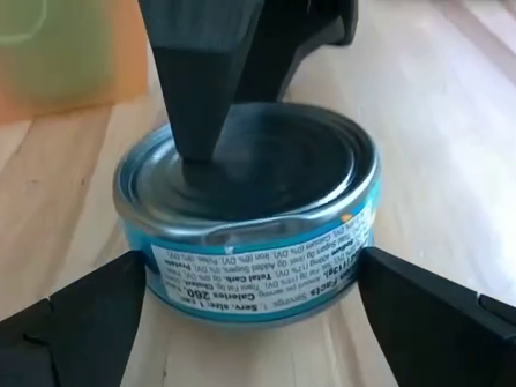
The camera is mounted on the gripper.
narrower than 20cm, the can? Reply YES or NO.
YES
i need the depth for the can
9.3cm
